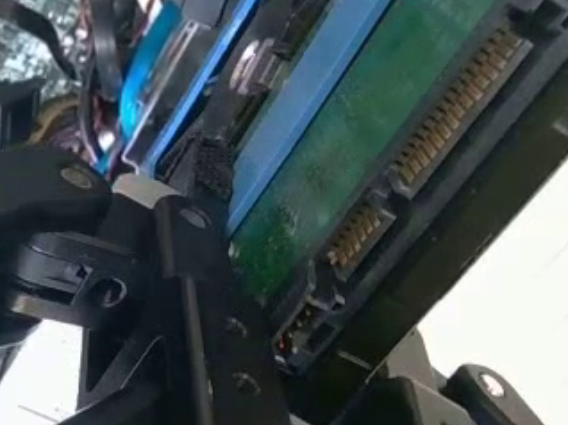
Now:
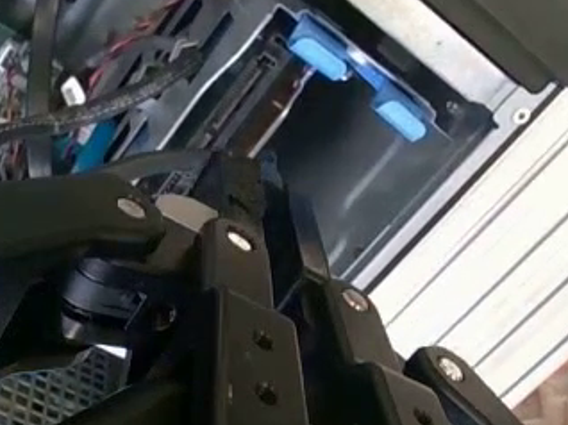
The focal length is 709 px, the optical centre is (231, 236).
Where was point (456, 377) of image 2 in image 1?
on the gripper
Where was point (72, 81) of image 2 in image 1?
out of view
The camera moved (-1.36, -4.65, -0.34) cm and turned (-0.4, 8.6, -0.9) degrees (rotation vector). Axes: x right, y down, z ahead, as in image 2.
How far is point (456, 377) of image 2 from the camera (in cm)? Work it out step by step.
In image 1: it moves with the camera, so can't triangulate
Estimated depth ≈ 11.6 cm
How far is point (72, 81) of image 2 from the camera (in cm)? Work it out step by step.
In image 1: out of view, so can't triangulate
Estimated depth ≈ 27.3 cm
